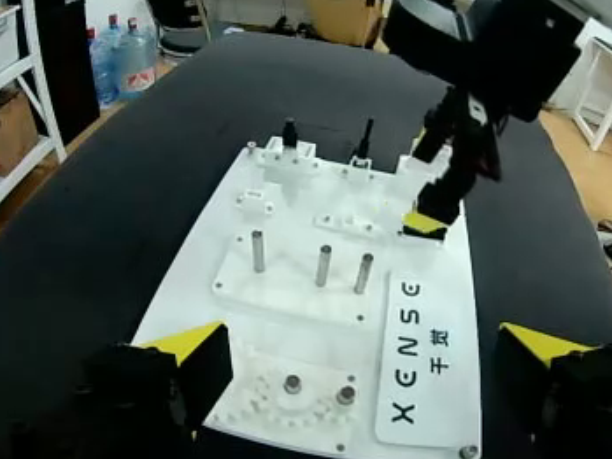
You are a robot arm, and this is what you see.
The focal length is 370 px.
Estimate how far from the lens the board at (x=295, y=335) is. [m] A rough figure will do.
0.26
From the camera's point of view, which is nearer: the spot at pixel (x=337, y=342) or the spot at pixel (x=67, y=212)?
spot at pixel (x=337, y=342)
How far away from the viewer does the spot at pixel (x=598, y=76) sit in m? A rough figure will do.
2.15
please estimate depth for the spot at pixel (x=116, y=102)
[m] A rough figure will do.
1.78
